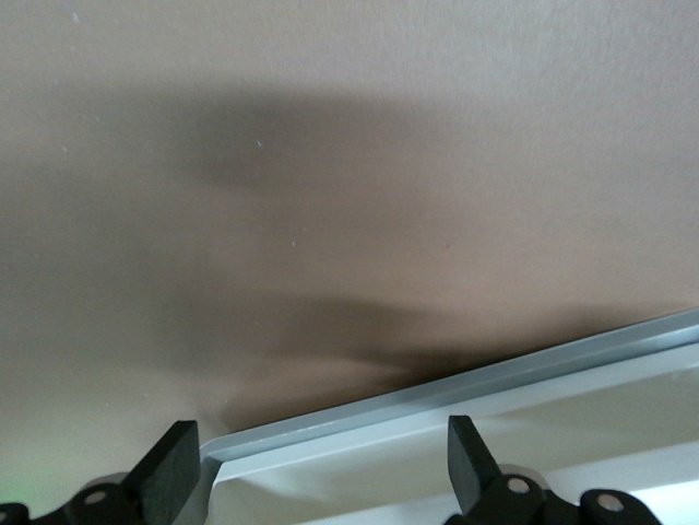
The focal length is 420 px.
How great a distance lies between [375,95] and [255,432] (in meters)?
0.185

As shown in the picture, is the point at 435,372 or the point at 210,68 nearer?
the point at 210,68

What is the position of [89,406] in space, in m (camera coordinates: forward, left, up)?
(0.253, 0.159, -0.084)

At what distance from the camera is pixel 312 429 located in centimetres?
22.1

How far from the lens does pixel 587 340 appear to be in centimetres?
19.7

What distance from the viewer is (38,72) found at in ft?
0.546

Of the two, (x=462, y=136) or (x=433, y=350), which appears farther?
(x=433, y=350)

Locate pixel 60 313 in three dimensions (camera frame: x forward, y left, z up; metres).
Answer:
(0.222, 0.155, -0.024)

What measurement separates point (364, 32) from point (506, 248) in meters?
0.104

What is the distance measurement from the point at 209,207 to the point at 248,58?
6.4 centimetres

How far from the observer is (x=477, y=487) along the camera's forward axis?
4.47 inches

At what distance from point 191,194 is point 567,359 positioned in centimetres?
18.4

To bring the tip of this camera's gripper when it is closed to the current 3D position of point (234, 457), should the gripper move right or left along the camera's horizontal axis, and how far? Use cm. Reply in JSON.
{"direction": "left", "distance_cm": 5.5}

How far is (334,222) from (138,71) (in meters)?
0.097

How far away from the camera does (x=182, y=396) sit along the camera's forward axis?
243 millimetres

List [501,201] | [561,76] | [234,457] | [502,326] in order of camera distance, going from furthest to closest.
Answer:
[234,457] > [502,326] > [501,201] > [561,76]

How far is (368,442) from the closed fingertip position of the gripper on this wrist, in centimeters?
5.1

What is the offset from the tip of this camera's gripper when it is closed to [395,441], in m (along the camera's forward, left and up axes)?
(0.037, -0.031, -0.021)

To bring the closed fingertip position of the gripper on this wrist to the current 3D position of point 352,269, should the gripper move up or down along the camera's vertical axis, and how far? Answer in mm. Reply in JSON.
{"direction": "up", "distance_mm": 61}

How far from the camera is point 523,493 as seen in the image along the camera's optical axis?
0.100 m

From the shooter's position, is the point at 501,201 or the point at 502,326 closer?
the point at 501,201

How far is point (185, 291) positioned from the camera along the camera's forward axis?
0.209m

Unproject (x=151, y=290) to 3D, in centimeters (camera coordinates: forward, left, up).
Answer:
(21.0, 10.1, -1.2)

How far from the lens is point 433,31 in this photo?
0.149 metres

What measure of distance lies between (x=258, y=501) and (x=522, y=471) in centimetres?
13.7

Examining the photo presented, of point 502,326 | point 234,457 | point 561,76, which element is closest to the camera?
point 561,76

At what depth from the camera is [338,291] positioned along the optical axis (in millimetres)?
201
